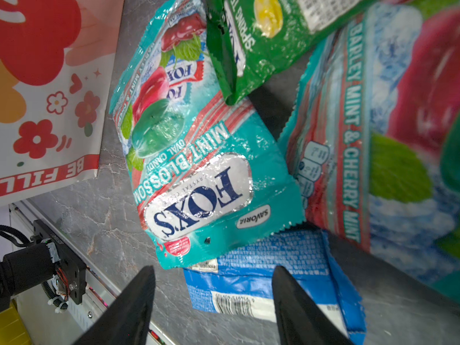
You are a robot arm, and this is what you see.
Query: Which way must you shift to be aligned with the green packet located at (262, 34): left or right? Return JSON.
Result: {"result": "right"}
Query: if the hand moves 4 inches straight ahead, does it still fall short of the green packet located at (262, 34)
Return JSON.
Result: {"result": false}
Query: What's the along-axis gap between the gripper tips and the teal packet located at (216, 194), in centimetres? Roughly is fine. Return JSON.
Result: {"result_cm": 4}
